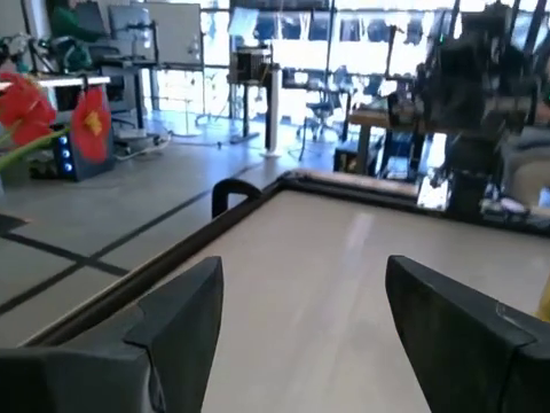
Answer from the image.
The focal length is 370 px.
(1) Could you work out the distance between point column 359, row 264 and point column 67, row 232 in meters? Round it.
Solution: ~2.4 m
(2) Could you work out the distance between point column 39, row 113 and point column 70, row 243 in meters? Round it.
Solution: ~2.4 m
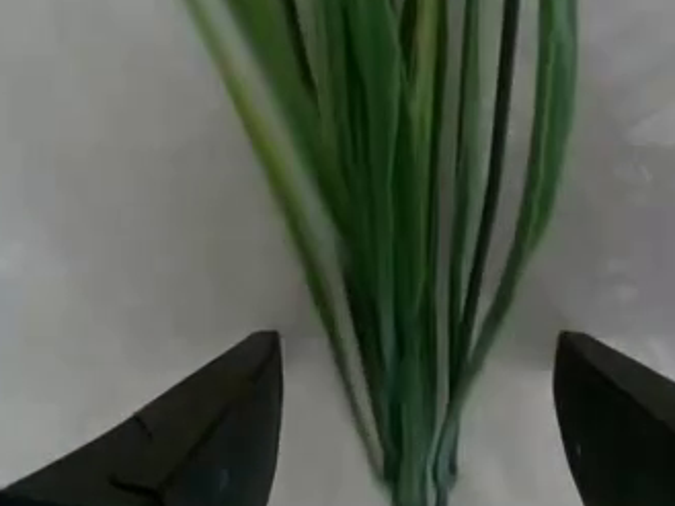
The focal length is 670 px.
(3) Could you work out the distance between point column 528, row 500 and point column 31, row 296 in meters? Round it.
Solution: ~0.1 m
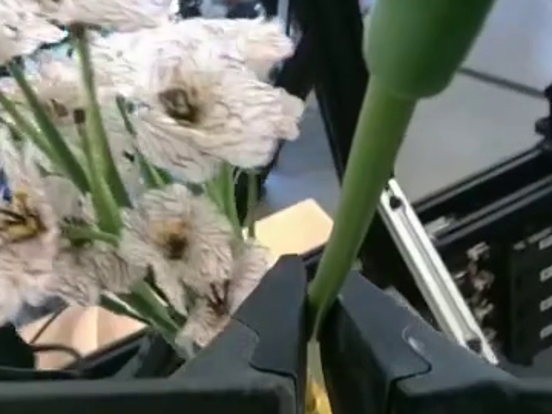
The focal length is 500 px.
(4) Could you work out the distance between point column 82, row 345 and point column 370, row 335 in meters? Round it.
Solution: ~0.5 m
